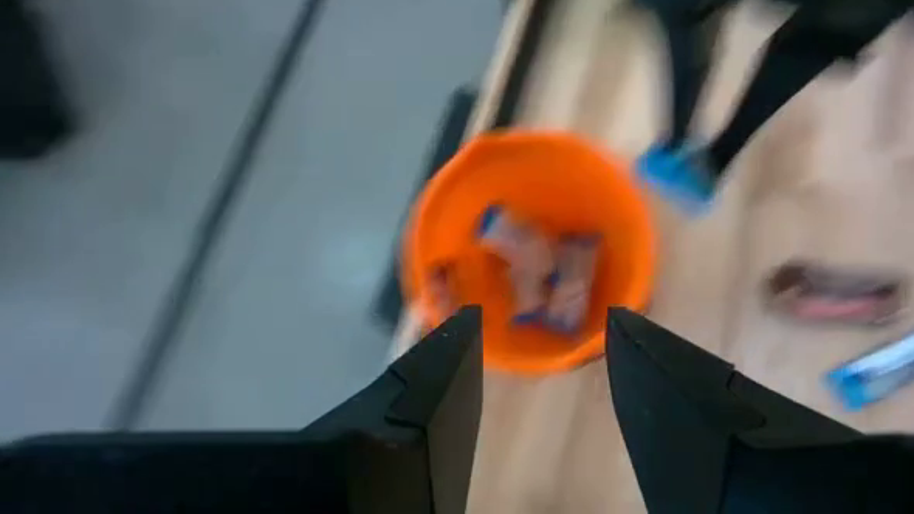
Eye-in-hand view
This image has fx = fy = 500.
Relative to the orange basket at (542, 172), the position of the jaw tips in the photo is lower.
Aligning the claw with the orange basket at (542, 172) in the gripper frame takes 22 mm to the right and 28 mm down.
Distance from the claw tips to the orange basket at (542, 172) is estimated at 289 mm.
